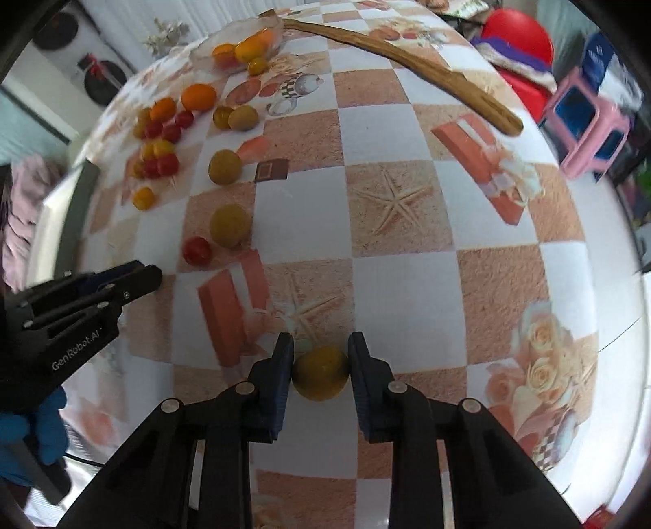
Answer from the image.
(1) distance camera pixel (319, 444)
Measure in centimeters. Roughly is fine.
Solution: 12 centimeters
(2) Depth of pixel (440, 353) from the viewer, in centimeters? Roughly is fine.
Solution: 12 centimeters
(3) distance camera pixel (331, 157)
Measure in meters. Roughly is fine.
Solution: 0.16 meters
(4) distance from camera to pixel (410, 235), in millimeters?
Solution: 138 millimeters
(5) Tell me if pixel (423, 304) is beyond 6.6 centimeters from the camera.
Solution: Yes
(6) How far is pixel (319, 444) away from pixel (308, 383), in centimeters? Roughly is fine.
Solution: 5 centimeters
